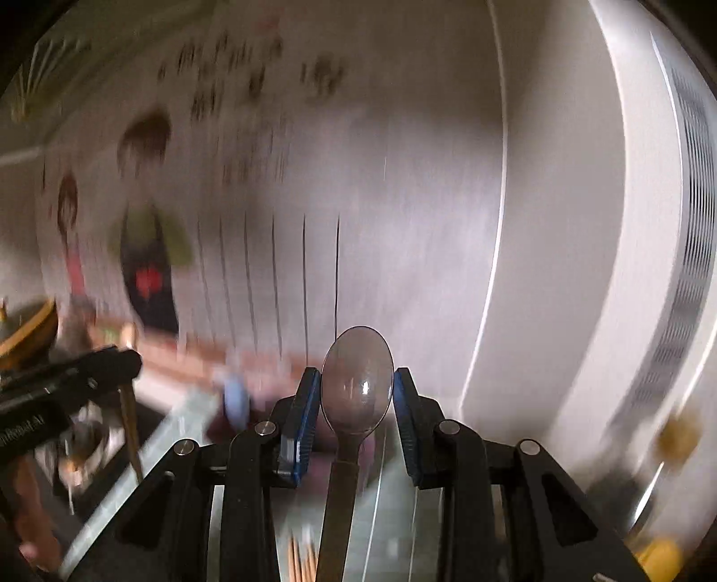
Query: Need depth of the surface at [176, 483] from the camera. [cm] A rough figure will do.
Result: approx. 5 centimetres
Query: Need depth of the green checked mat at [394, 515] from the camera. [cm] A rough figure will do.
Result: approx. 27 centimetres
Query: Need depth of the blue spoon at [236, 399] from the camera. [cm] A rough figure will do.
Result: approx. 30 centimetres
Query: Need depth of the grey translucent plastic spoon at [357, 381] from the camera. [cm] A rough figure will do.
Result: approx. 13 centimetres
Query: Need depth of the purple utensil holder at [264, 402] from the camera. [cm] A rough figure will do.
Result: approx. 32 centimetres
